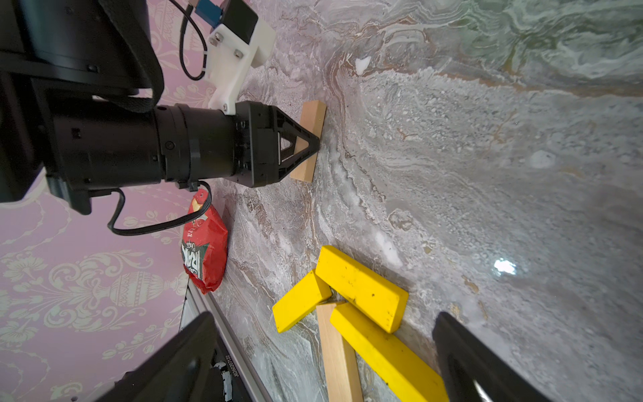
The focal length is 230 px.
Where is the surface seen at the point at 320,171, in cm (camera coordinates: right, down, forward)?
(-0.1, -2.9, 26.8)

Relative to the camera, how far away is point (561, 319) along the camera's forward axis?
119mm

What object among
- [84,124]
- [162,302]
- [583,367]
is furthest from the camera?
[162,302]

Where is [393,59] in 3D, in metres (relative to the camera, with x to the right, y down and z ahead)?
(0.068, -0.121, 0.212)

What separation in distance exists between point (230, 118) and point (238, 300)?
0.302 m

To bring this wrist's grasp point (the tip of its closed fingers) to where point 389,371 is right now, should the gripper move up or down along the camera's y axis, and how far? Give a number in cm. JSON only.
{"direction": "down", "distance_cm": 5.9}

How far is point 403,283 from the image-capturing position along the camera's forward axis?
183mm

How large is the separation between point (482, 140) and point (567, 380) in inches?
5.11

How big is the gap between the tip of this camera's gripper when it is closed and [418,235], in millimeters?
114

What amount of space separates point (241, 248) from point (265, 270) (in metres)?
0.086

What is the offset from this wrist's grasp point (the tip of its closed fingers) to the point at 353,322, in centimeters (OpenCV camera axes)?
(2.5, 4.4, 8.6)

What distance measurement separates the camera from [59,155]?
0.422 feet

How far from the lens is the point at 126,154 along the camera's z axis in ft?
0.482

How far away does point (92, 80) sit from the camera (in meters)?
0.123

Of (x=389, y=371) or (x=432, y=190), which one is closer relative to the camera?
(x=389, y=371)

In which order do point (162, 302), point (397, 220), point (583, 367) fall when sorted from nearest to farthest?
point (583, 367), point (397, 220), point (162, 302)

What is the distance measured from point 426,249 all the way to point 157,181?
209mm

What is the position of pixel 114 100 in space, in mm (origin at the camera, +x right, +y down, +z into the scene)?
(-130, -57, 142)

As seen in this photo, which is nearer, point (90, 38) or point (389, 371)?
point (90, 38)

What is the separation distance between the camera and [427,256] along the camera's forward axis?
171 millimetres

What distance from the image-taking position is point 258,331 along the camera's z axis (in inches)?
12.88

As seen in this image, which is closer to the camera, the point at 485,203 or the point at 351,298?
the point at 485,203

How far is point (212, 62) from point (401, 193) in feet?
0.624

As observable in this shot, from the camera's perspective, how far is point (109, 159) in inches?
5.60

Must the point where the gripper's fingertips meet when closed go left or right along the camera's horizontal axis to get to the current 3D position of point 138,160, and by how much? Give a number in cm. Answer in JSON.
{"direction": "left", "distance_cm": 12.4}

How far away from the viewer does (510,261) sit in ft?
0.446

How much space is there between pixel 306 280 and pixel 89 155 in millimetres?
196
